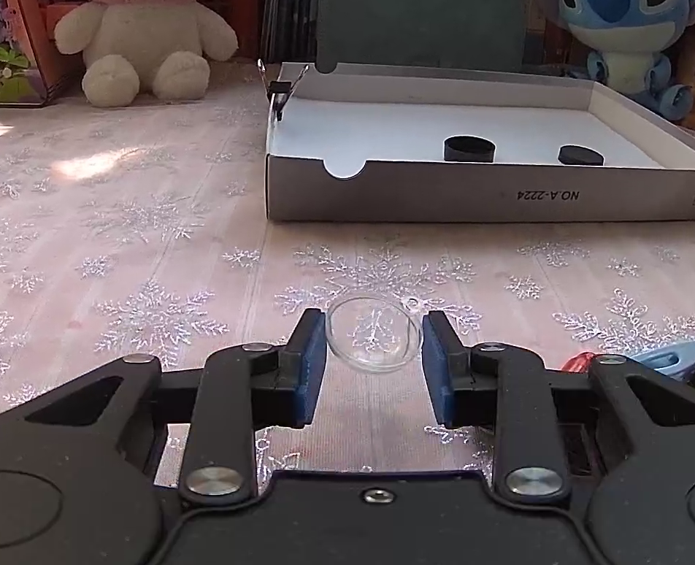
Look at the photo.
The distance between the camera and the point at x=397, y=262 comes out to 24.9 cm.
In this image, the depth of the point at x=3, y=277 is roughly 21.2 cm.
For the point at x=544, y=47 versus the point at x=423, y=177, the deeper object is the point at x=544, y=47.
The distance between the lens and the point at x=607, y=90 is 44.0 cm.
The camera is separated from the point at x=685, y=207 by 28.7 cm.
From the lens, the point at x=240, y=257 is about 24.3 cm away.
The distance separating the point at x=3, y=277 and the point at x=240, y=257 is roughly 11.3 cm.
